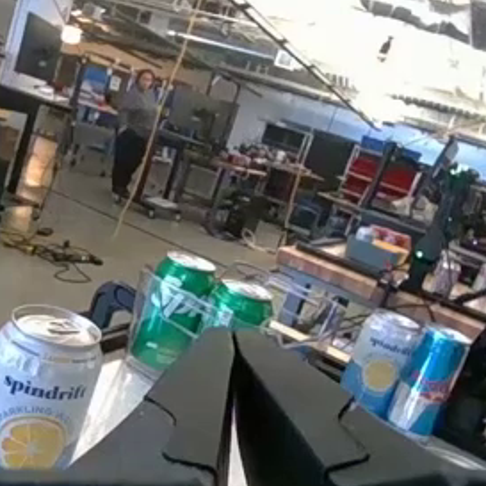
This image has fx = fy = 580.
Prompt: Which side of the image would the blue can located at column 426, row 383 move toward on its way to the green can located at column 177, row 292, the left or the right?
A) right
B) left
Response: B)

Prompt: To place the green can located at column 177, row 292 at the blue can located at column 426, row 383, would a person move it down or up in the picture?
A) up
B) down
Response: B)

